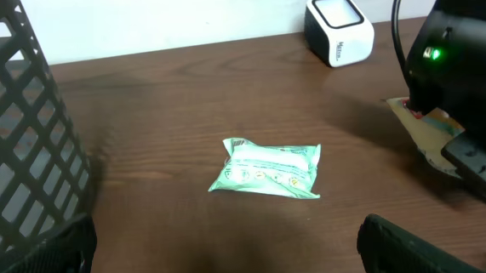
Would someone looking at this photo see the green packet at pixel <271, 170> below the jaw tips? No.
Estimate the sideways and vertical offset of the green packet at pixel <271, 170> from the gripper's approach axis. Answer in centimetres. Move the gripper 5.3 centimetres to the right and 10.5 centimetres down.
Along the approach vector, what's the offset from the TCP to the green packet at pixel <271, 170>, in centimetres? 19.3 centimetres or so.
